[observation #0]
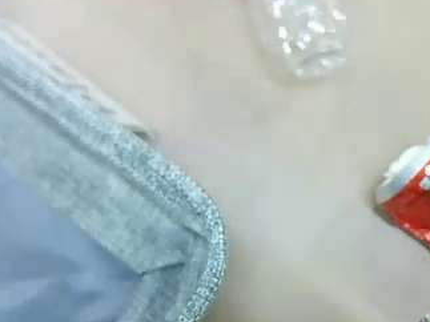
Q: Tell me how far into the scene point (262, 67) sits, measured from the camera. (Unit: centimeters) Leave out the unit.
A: 28.6
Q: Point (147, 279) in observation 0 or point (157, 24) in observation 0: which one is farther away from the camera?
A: point (157, 24) in observation 0
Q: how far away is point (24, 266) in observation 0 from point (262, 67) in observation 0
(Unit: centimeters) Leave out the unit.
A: 17.7
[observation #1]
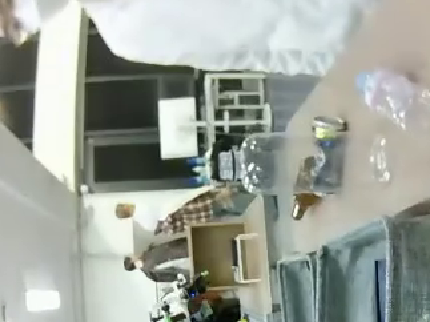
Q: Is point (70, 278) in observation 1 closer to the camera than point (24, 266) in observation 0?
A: no
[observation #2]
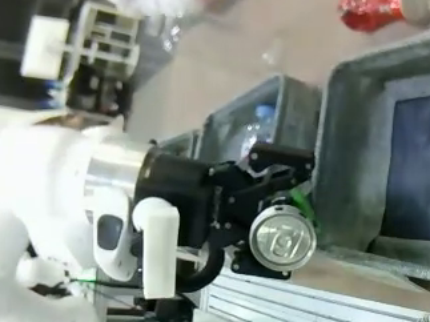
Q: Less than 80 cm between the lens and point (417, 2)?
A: yes
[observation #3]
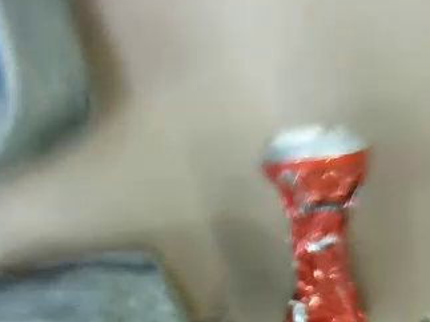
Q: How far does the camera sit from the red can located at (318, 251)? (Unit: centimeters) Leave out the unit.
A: 21.4
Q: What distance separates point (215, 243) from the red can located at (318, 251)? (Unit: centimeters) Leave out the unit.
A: 7.7
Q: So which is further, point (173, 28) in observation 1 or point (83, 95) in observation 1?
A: point (83, 95) in observation 1
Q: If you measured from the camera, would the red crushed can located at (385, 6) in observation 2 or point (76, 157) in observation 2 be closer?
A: point (76, 157) in observation 2
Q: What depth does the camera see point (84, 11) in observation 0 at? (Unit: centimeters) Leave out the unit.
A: 29.2
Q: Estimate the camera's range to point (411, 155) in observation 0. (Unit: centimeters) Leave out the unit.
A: 24.1
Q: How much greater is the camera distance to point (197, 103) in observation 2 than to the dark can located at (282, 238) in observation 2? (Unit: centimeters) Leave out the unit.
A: 74.7
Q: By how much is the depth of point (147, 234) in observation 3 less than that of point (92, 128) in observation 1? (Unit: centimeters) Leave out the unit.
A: 568.5
